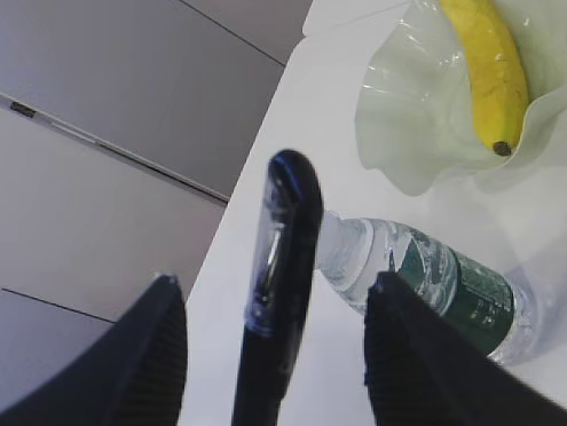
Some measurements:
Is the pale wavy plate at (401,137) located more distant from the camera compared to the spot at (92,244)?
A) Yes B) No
B) No
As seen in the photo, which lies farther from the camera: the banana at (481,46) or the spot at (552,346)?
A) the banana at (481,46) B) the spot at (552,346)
A) the banana at (481,46)
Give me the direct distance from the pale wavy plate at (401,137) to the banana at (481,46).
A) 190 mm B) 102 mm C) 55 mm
B) 102 mm
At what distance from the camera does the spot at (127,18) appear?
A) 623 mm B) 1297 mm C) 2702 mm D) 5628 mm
B) 1297 mm
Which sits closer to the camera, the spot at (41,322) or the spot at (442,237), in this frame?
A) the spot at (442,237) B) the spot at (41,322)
A) the spot at (442,237)
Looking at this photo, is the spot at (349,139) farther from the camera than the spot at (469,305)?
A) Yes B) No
A) Yes
